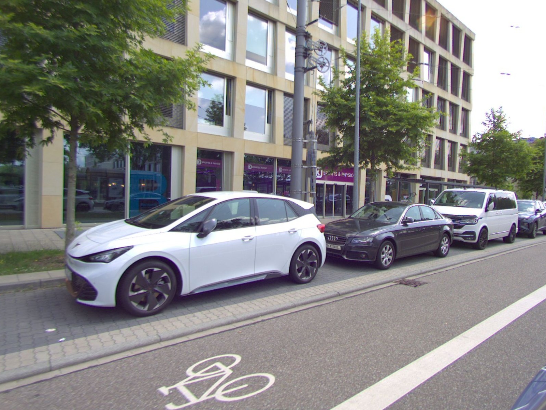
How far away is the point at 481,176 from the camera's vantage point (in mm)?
23721

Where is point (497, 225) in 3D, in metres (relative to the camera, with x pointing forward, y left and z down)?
(11.27, -7.57, 0.66)

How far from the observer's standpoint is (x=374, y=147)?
14.5 meters

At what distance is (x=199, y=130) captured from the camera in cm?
1650

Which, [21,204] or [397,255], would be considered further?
[21,204]

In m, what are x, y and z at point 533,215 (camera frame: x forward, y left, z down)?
(14.32, -11.21, 0.44)

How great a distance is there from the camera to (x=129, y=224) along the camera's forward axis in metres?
5.05

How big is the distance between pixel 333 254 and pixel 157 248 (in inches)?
175

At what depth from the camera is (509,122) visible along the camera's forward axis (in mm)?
23469

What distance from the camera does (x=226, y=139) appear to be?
17077 mm

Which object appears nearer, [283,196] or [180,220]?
[180,220]

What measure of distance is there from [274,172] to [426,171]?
17.4 meters

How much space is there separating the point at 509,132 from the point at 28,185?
27.6m

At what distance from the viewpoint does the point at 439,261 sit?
27.6 ft

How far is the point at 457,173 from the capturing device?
34.4 metres

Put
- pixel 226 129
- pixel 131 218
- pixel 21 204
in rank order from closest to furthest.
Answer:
pixel 131 218 < pixel 21 204 < pixel 226 129

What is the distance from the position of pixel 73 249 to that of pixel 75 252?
9.7 inches

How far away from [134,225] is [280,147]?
49.9ft

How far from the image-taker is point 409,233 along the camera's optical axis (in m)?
7.86

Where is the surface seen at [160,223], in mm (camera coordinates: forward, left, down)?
(4546, 1491, 234)

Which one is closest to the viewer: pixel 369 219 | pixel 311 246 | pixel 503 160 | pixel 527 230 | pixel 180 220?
pixel 180 220

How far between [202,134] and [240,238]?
12.1 m

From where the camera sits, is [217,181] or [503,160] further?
[503,160]
